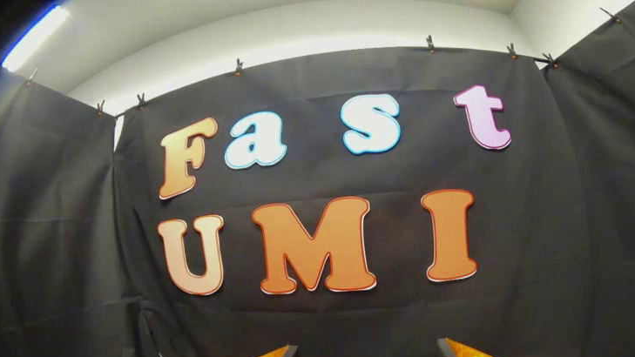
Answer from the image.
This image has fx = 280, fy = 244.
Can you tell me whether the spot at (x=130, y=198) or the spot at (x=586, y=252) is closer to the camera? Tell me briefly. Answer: The spot at (x=586, y=252) is closer.
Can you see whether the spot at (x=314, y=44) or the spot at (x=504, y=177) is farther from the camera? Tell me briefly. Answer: The spot at (x=314, y=44) is more distant.
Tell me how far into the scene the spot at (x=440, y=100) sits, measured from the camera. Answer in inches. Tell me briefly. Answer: 35.1 inches from the camera.
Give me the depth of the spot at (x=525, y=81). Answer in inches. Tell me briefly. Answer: 34.5 inches.
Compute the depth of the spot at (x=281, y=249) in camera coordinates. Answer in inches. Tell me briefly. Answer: That's 32.4 inches.
